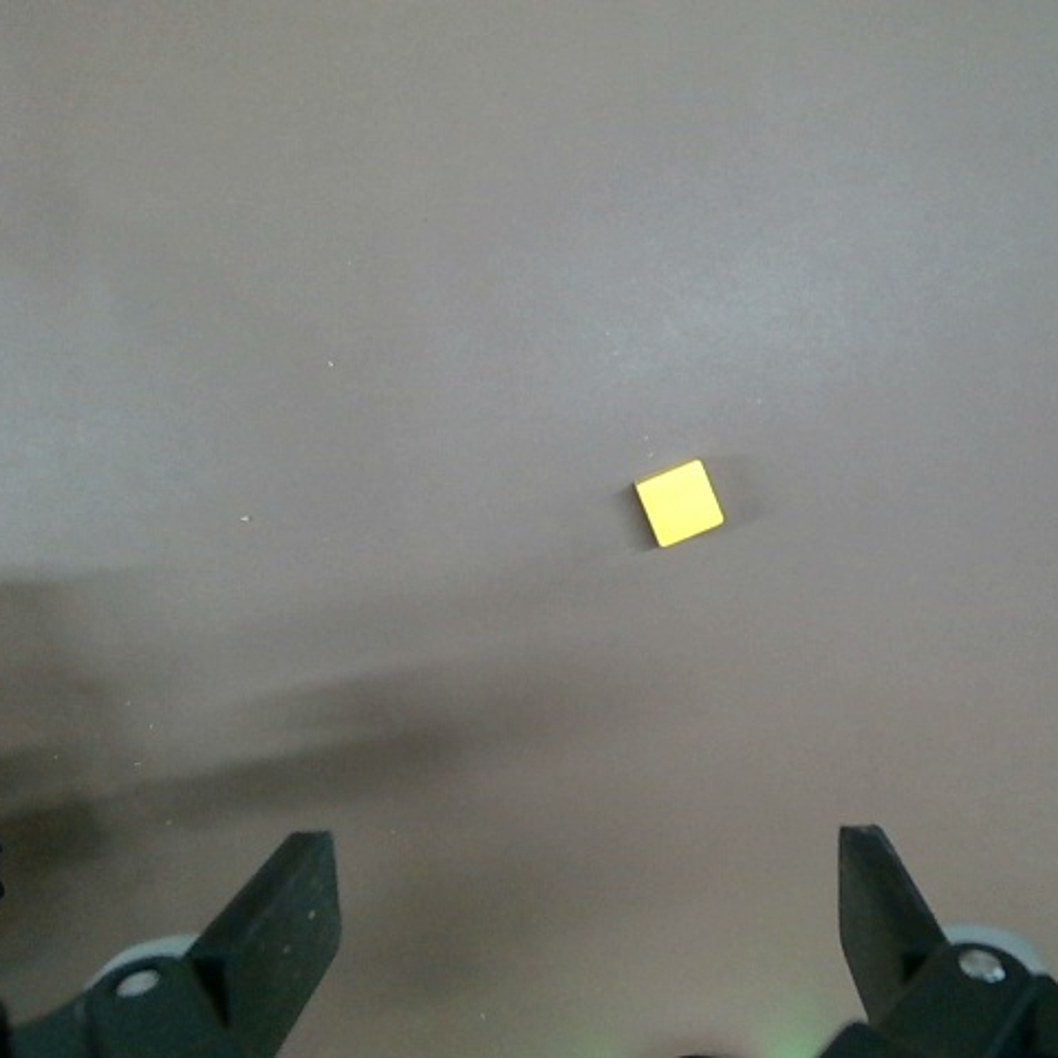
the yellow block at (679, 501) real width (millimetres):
52
